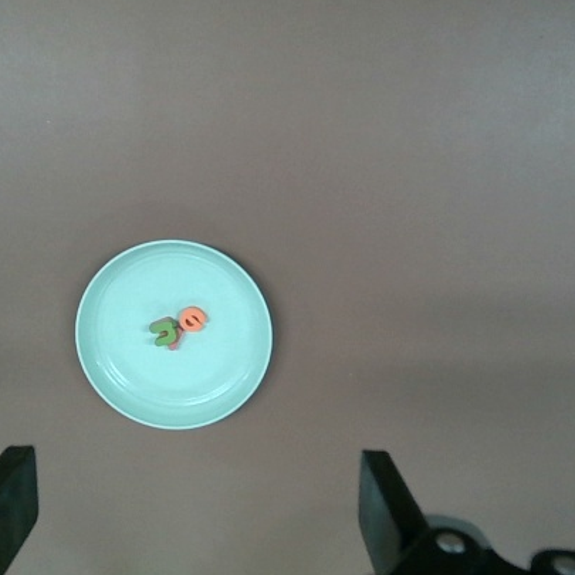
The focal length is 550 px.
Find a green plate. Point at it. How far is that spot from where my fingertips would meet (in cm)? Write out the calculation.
Where the fingertips would meet: at (203, 462), depth ≈ 16.4 cm
Green plate: at (124, 372), depth ≈ 58.2 cm
Ahead = object depth − fingertip depth = 58.2 − 16.4 = 41.8 cm
Right of the fingertips ≈ -11.1 cm
Down from the fingertips ≈ 5.8 cm
Total distance = √(ahead² + right² + down²) = √(41.8² + (-11.1)² + 5.8²) = 43.6 cm
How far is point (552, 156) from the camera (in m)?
0.531
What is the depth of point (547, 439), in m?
0.581
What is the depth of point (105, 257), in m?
0.567
